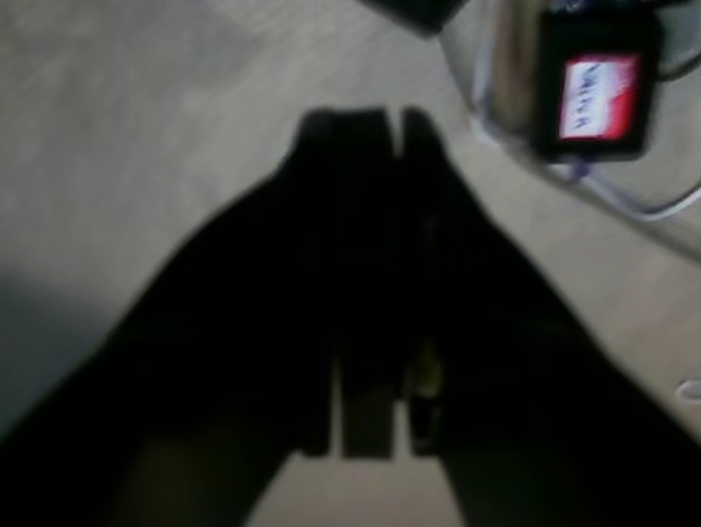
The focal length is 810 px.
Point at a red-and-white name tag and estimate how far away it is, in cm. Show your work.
Pixel: (599, 98)
Endpoints: (560, 97), (636, 100)
Span in the image = sqrt((636 - 560)**2 + (100 - 97)**2) = 76 px
Real span ~ 6.3 cm
Distance = focal length * real span / span in the image = 810 * 6.3 / 76 = 67.1 cm
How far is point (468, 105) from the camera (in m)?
0.748
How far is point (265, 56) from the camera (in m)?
0.732
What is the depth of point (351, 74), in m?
0.743
